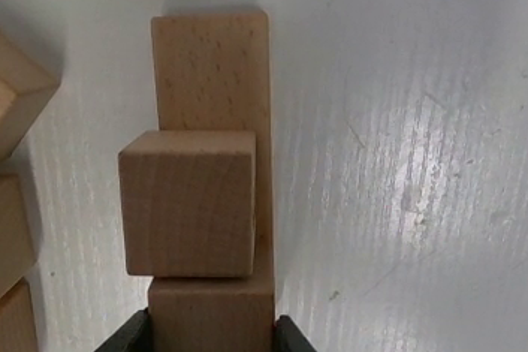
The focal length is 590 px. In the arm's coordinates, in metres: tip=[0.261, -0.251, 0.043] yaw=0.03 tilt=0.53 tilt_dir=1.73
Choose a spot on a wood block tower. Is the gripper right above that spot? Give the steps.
Wood block tower: at (189, 202)
Spot straight below the gripper: (213, 326)
Error right in the image: about -0.005 m
Error up in the image: about 0.034 m
Image right, in the arm's axes = (cos(yaw), sin(yaw)) = (cos(0.03), sin(0.03)) = (1.000, 0.030)
Image up, in the arm's axes = (-sin(yaw), cos(yaw)) = (-0.030, 1.000)
Move = error right * image right + error up * image up = -0.005 * (1.000, 0.030) + 0.034 * (-0.030, 1.000) = (-0.006, 0.034) m
Goal = tip + move = (0.261, -0.251) + (-0.006, 0.034) = (0.255, -0.217) m
Length of the move = sqrt((-0.006)^2 + 0.034^2) = 0.035 m
Lined up (within 0.02 m)? 0.035 >= 0.02, so no
